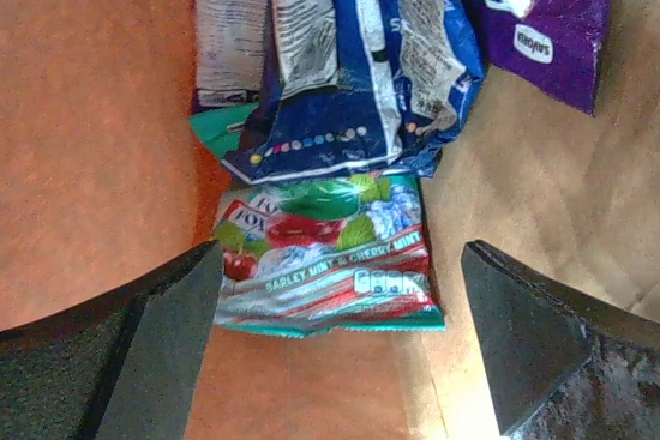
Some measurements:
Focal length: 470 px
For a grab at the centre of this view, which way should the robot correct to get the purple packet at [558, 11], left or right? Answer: right
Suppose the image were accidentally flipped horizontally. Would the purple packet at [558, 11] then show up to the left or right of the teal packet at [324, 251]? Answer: left
